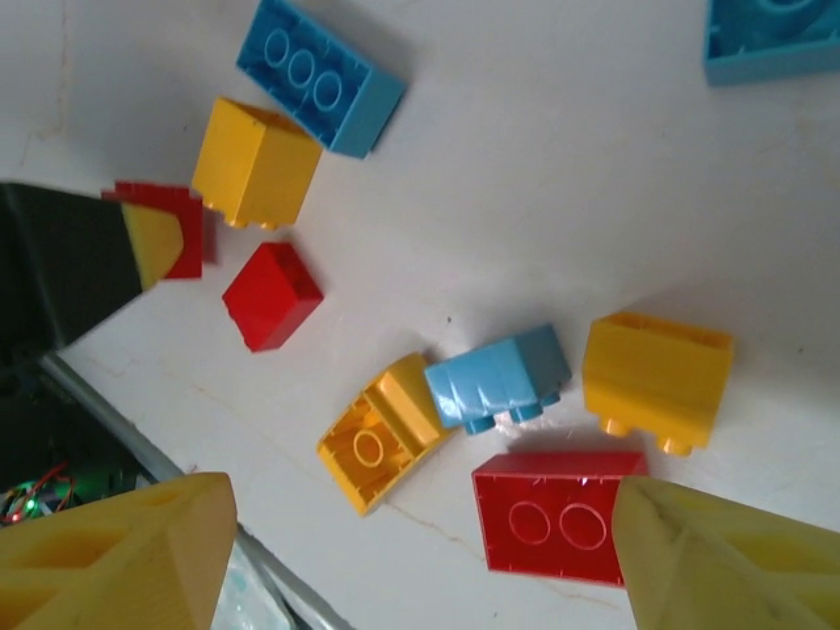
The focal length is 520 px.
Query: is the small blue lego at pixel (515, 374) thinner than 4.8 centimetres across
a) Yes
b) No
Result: a) Yes
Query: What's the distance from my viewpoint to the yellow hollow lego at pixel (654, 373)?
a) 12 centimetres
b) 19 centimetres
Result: a) 12 centimetres
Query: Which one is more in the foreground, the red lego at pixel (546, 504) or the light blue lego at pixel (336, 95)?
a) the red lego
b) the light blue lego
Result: a) the red lego
